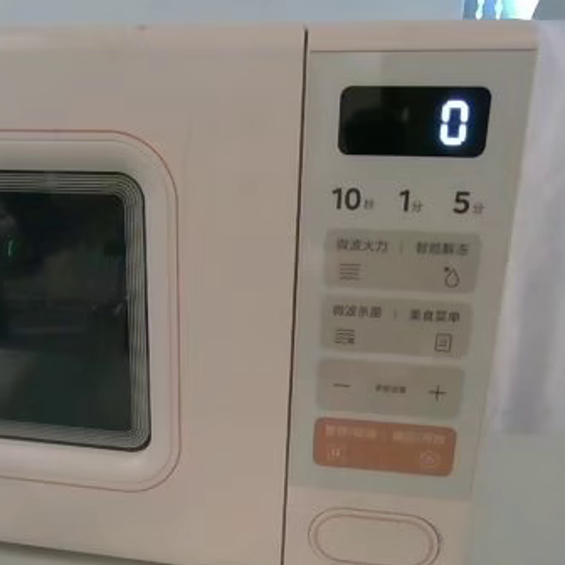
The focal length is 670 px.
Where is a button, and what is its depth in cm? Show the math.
Position in the image: (375, 540)
Endpoints: (308, 531), (440, 546)
Span in the image = sqrt((440 - 308)^2 + (546 - 531)^2) = 133 px
Physical span: about 5.8 cm
Depth = focal length * physical span / span in the image = 670 * 5.8 / 133 = 29.2 cm
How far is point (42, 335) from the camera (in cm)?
29.9
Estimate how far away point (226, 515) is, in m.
0.306
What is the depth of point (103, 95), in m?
0.253
